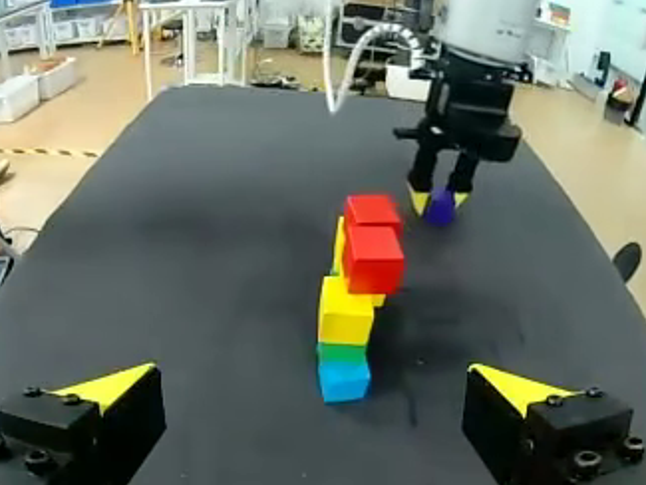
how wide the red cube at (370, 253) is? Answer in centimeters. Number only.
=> 3.3
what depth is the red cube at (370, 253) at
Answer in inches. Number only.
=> 9.4
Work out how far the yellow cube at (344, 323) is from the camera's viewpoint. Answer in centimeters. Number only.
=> 24.7
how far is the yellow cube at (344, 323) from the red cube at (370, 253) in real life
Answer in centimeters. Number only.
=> 4.6
